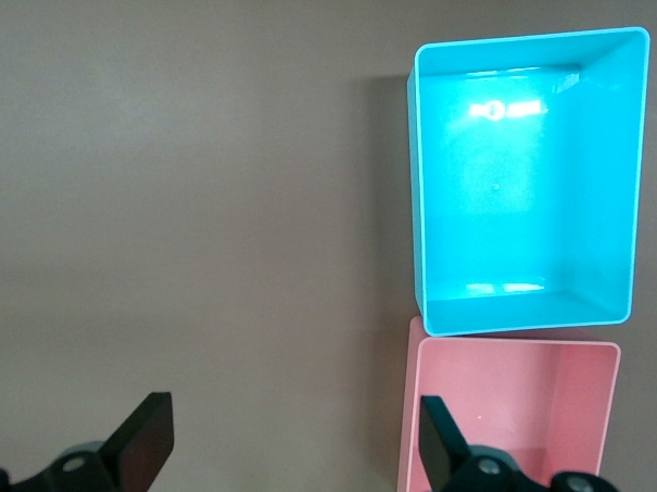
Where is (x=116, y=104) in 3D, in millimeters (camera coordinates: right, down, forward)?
(-253, -169, 500)

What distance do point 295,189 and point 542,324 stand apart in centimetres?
32.9

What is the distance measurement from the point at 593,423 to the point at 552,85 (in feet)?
1.396

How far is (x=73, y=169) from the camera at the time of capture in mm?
515

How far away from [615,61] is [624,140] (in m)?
0.089

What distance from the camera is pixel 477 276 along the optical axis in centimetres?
56.4

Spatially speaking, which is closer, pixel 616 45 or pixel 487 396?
pixel 616 45

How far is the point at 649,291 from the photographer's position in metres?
0.563

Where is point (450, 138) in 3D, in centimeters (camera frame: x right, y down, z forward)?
(15.3, -13.5, 52.8)

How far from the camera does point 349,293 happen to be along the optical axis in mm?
556

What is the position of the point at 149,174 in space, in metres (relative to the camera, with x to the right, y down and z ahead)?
(-0.221, -0.088, 0.516)

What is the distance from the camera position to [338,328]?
564 millimetres

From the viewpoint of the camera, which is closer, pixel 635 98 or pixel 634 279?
pixel 635 98

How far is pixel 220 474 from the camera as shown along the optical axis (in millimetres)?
606

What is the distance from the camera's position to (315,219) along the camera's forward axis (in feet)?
1.751

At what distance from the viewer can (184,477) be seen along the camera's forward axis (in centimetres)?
60.5

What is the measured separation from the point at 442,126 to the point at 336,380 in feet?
1.195

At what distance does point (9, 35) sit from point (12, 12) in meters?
0.025

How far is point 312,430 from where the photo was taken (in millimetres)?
595

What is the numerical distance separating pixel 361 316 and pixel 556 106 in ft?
1.195
